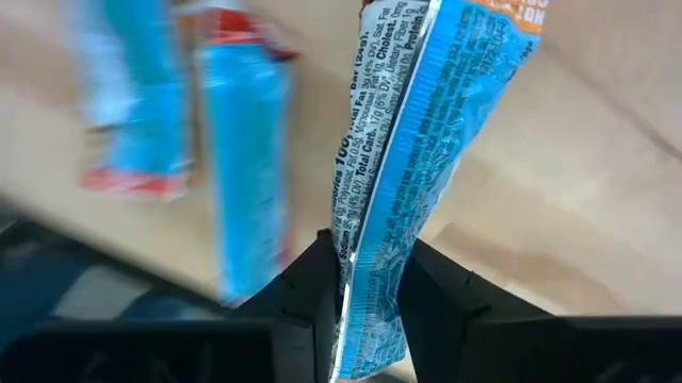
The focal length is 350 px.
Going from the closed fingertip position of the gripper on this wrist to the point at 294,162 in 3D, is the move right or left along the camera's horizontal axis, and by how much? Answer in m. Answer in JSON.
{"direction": "left", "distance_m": 0.029}

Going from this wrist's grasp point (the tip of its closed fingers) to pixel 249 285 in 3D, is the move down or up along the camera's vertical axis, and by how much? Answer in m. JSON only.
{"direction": "down", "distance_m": 0.024}

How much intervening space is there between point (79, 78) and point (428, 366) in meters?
0.162

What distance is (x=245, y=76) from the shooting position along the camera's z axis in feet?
0.367

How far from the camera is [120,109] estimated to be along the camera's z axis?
125 mm

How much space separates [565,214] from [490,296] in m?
0.105

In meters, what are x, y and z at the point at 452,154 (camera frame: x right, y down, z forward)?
(0.023, -0.007, 0.071)

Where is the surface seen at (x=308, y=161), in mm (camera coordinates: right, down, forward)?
(-13, -12, 147)

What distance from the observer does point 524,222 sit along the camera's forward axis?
0.495ft

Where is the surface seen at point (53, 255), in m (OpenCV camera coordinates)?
(-0.153, 0.036, 0.185)

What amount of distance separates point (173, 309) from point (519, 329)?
197 millimetres

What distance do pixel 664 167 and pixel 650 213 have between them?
0.021 m

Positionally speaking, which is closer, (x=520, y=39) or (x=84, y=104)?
(x=520, y=39)

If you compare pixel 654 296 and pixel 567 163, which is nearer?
pixel 567 163

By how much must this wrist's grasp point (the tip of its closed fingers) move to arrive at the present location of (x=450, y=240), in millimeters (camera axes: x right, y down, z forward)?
(41, 5, 51)

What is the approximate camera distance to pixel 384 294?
85mm

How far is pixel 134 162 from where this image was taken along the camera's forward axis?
13.5 cm

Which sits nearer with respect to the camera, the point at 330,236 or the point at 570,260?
the point at 330,236

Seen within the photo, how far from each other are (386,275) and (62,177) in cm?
16.7

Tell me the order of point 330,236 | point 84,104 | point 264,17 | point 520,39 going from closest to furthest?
point 520,39
point 330,236
point 264,17
point 84,104

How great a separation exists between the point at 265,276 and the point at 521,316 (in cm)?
11.6

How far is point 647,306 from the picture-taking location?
0.167 meters

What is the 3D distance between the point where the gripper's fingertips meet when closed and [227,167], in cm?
5.9

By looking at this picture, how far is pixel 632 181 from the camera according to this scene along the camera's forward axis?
13.6 cm

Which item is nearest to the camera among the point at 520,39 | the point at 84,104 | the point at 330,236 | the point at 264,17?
the point at 520,39

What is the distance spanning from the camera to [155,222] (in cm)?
17.3

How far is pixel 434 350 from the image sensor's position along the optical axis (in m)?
0.076
